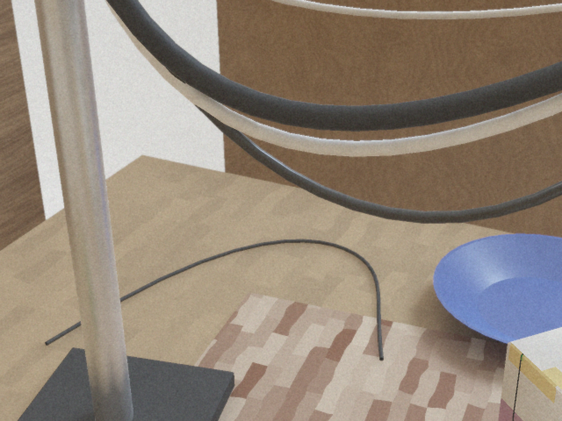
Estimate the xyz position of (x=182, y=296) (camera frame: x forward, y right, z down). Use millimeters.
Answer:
(717, -76, 67)

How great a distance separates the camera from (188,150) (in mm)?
2544

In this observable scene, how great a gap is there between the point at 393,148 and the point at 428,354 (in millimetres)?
252

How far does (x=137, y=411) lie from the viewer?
577 mm

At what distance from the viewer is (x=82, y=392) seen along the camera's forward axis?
1.948 ft

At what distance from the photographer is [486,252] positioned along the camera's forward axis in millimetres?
733

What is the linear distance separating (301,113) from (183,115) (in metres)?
2.36

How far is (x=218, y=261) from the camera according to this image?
0.76m

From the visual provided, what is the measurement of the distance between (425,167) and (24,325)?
19.49 inches

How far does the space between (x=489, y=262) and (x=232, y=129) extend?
0.34 metres

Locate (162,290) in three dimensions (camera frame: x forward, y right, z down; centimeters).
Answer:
(72.5, -9.2, 6.3)

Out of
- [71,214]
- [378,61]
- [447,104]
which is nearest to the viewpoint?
[447,104]

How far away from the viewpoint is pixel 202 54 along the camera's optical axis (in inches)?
127.85

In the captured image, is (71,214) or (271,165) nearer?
(271,165)

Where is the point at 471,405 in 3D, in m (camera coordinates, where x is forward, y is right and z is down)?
(0.599, 0.123, 0.126)

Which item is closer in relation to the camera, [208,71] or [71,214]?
[208,71]

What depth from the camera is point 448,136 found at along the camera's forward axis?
0.43 meters

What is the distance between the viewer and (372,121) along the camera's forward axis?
43.0 centimetres

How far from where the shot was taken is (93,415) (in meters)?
0.57

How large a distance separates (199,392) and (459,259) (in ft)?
0.80

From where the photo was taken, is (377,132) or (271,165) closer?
(271,165)

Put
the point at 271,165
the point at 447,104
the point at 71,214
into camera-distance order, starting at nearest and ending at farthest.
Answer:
1. the point at 447,104
2. the point at 271,165
3. the point at 71,214
